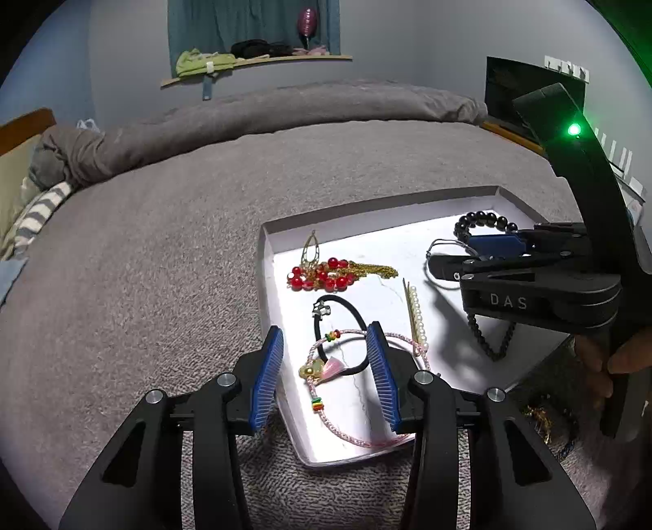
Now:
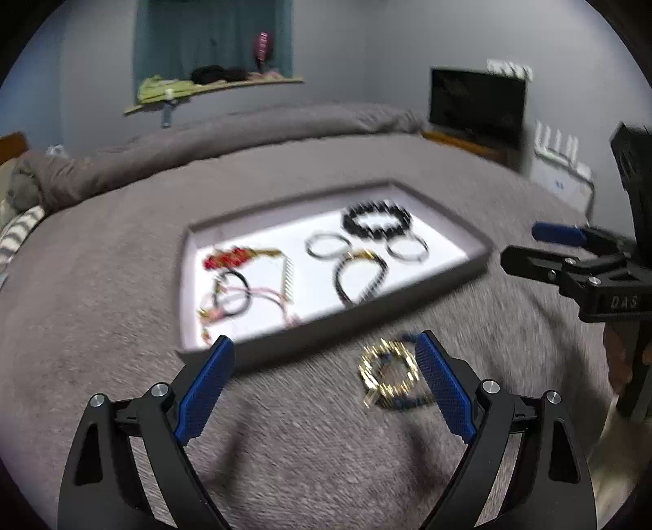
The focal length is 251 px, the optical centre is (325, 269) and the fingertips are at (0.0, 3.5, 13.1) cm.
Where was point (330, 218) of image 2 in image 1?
[440, 229]
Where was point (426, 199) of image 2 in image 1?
[532, 213]
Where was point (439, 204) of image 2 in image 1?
[544, 219]
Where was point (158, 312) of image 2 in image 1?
[228, 352]
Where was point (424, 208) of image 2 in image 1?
[531, 222]
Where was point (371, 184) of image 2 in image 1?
[481, 190]
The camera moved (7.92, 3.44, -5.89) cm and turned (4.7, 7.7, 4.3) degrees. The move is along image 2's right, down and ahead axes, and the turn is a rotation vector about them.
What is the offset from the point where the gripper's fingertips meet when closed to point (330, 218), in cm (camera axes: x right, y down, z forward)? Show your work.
Match in image 1: (440, 229)
Lens distortion: too large to triangulate
Depth by eye ≈ 32.3 cm
Right of the camera = (x − centre x) × depth ÷ focal length = (330 − 325) × 32.3 ÷ 251 = 0.6 cm
Down from the camera = (y − centre y) × depth ÷ focal length = (218 − 269) × 32.3 ÷ 251 = -6.6 cm
From the fingertips = (right, down, depth) − fingertips = (0.6, -6.6, 32.3) − (0.0, 3.5, 13.1) = (0.6, -10.1, 19.2) cm
Would closing now pinch that exact spot? no
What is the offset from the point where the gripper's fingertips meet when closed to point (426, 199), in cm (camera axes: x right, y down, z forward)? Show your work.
Match in image 1: (532, 213)
Lens distortion: too large to triangulate
Depth by eye ≈ 29.6 cm
Right of the camera ≈ 13.0 cm
Down from the camera ≈ -9.0 cm
From the fingertips = (right, down, depth) − fingertips = (13.0, -9.0, 29.6) − (0.0, 3.5, 13.1) = (13.0, -12.5, 16.5) cm
Would closing now pinch that exact spot? no
